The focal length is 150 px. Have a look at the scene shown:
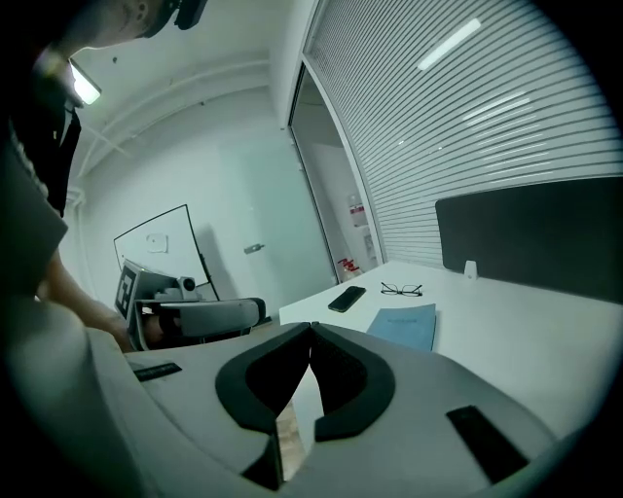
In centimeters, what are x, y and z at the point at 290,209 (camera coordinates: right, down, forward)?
(-23.9, -40.5, 156.5)

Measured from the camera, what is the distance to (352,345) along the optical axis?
6.8 cm

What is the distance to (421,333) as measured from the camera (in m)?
0.22

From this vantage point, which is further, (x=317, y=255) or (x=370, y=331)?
(x=317, y=255)

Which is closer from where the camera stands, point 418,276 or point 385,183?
point 418,276

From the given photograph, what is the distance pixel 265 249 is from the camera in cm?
152.0

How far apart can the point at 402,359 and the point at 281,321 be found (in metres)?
0.50

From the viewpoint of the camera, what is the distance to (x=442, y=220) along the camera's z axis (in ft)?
1.21

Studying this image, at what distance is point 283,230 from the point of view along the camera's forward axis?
1.56 metres

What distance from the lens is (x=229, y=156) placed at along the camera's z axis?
53.86 inches

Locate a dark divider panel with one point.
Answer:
(534, 232)

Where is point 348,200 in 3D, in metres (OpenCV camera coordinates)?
(0.505, -0.635, 1.952)

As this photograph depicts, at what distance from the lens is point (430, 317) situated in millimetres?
239

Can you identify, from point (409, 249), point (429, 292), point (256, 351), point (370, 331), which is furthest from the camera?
point (409, 249)

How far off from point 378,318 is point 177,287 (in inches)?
16.06

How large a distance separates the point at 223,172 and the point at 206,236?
0.78 meters

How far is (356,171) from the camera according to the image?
2.421 feet

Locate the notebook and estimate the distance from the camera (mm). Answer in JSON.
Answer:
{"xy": [404, 325], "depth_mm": 268}

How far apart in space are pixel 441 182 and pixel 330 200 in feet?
5.31
